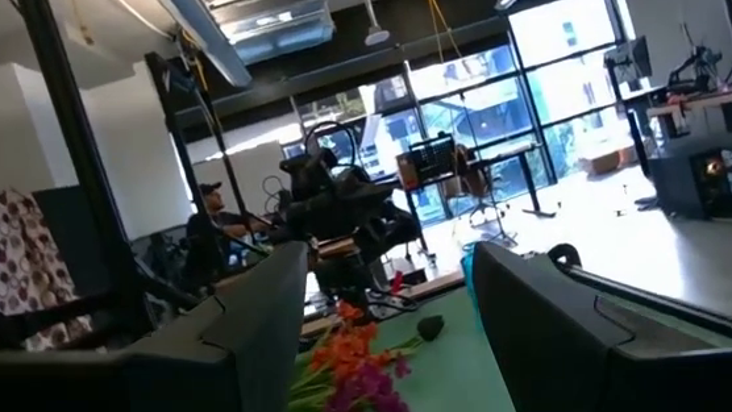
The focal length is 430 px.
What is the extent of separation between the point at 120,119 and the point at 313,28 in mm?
2048

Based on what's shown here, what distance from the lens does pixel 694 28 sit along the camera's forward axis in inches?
136.57

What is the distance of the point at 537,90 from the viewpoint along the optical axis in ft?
15.25

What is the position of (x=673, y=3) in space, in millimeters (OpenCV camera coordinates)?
(2616, -1724, 3585)

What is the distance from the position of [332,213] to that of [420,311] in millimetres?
261

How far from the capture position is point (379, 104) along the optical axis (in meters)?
4.72

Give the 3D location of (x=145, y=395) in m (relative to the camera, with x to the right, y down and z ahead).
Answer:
(-0.019, 0.016, 0.037)

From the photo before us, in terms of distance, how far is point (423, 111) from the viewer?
4.71m

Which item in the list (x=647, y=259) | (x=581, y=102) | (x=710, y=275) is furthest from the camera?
(x=581, y=102)

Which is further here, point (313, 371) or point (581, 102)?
point (581, 102)

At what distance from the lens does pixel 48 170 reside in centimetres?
327.3

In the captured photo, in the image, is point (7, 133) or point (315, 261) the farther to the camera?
point (7, 133)

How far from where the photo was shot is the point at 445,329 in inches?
27.54

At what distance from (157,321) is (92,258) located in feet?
10.60

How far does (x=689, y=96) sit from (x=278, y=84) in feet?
12.31

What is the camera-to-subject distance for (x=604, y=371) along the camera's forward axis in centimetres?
6.2

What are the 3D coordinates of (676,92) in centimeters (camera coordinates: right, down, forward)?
(250.4, -91.4, 343.1)

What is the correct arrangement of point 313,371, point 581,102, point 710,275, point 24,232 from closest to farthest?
point 313,371, point 710,275, point 24,232, point 581,102

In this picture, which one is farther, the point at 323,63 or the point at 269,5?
the point at 323,63

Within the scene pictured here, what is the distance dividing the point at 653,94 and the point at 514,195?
1.58 meters

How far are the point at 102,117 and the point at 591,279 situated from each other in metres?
3.90

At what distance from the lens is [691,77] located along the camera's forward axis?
336.5cm

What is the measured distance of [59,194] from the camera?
3356mm
